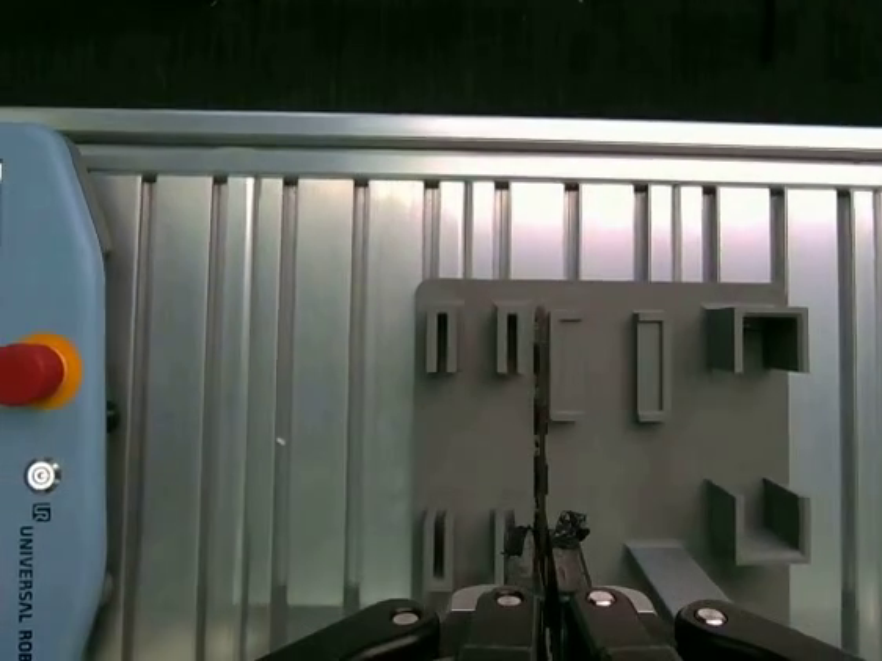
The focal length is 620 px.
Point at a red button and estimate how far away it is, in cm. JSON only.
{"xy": [33, 369], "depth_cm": 27.8}
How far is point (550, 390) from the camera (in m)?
0.33
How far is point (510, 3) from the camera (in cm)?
117.4
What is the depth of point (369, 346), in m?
0.34
